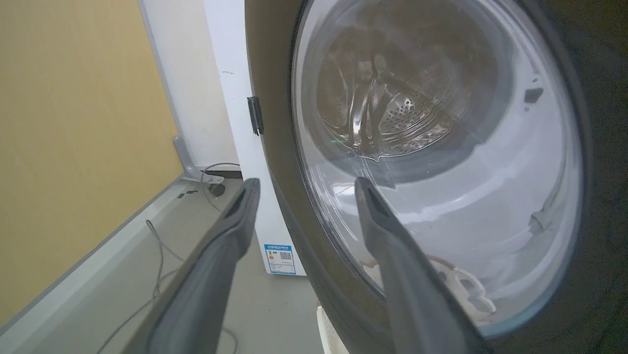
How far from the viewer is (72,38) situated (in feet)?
2.069

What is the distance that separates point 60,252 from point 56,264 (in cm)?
3.1

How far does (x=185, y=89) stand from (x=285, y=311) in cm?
90.1

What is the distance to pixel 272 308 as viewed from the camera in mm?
597

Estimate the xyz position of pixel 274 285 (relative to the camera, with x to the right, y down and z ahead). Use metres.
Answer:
(-0.099, 0.313, 0.650)

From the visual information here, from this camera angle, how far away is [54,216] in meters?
0.622

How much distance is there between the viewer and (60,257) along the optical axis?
635mm

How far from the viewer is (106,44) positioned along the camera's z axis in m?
0.725

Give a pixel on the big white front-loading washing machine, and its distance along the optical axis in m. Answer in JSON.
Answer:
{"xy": [258, 167], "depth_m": 0.473}

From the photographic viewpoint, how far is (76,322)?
1.959 feet

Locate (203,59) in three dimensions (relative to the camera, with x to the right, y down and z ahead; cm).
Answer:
(-40.6, -42.2, 90.1)

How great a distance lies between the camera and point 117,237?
0.803 m

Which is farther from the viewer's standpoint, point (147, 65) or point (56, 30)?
point (147, 65)

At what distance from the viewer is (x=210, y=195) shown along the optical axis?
1069 millimetres

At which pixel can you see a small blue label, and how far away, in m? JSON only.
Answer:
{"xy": [279, 258], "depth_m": 0.609}

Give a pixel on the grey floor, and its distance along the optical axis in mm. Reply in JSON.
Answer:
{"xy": [275, 305], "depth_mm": 603}

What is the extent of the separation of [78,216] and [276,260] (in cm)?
61.0

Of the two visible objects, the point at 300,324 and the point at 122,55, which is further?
the point at 122,55

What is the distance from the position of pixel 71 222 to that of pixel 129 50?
1.918ft

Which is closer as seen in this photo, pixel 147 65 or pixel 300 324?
pixel 300 324

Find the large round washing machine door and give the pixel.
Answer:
(466, 206)
